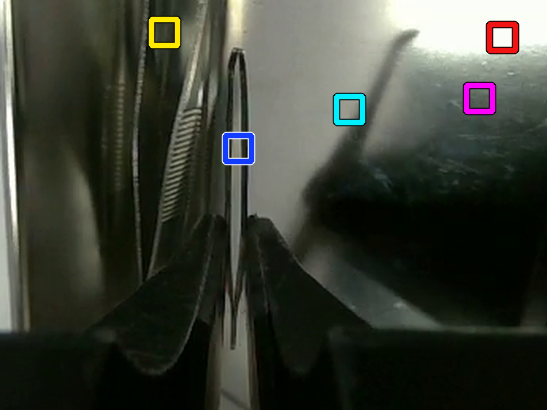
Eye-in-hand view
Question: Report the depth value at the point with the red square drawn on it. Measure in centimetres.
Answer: 11.8

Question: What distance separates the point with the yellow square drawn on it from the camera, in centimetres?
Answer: 17.4

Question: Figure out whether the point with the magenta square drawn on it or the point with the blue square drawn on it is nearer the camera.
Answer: point with the magenta square drawn on it

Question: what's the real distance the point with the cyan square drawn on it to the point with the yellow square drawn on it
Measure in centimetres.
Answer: 6.4

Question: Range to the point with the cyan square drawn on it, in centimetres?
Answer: 14.3

